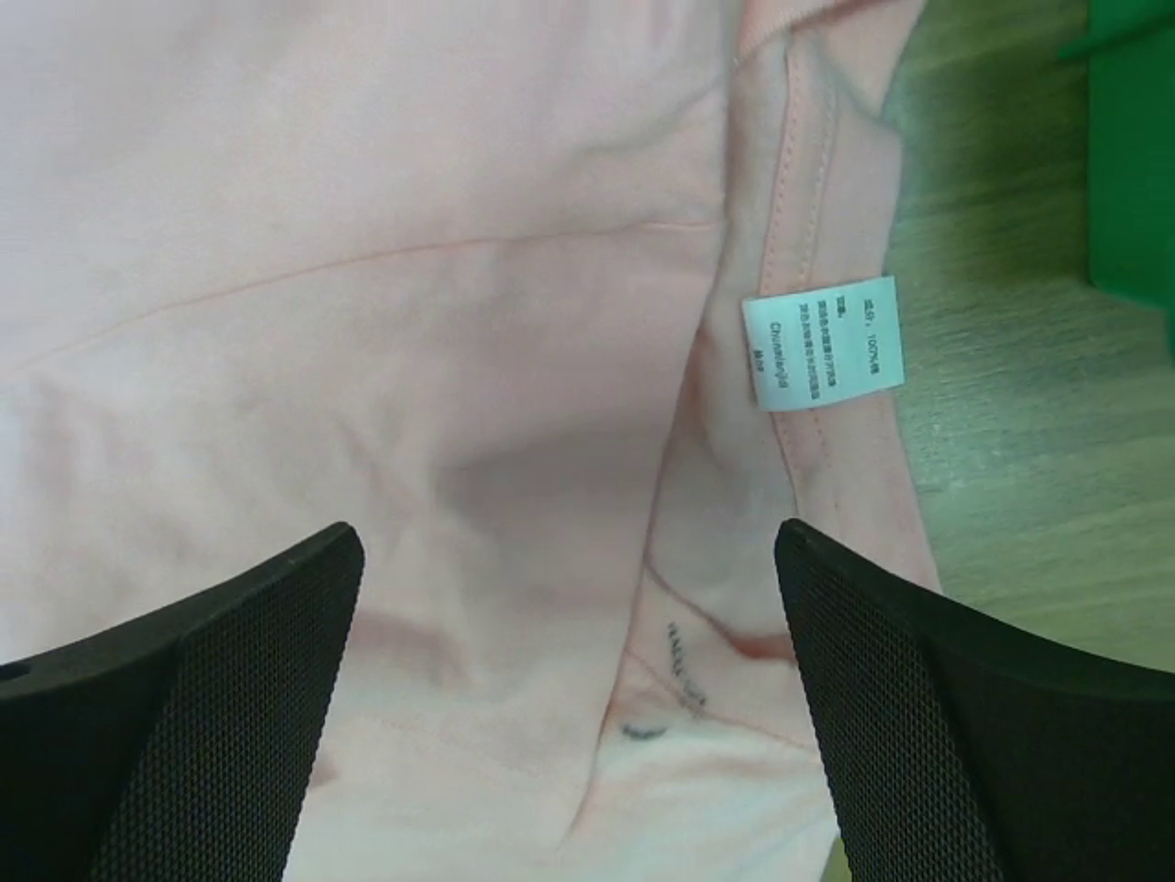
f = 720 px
<question>Which side border of the image, left or right, has more space between it and the pink cloth at (390, 267)?</question>
<answer>right</answer>
<question>Dragging the pink cloth at (390, 267) to the left in the image: toward the centre or away from the centre?</question>
<answer>away from the centre</answer>
